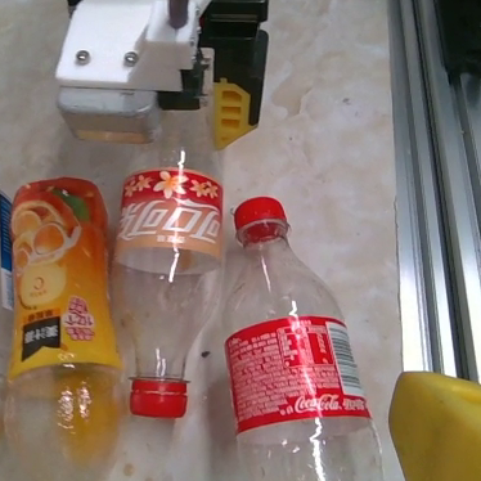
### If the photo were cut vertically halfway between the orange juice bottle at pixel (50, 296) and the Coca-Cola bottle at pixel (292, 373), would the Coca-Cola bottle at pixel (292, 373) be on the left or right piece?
right

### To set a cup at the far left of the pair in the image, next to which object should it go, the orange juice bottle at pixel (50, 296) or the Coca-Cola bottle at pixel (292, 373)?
the orange juice bottle

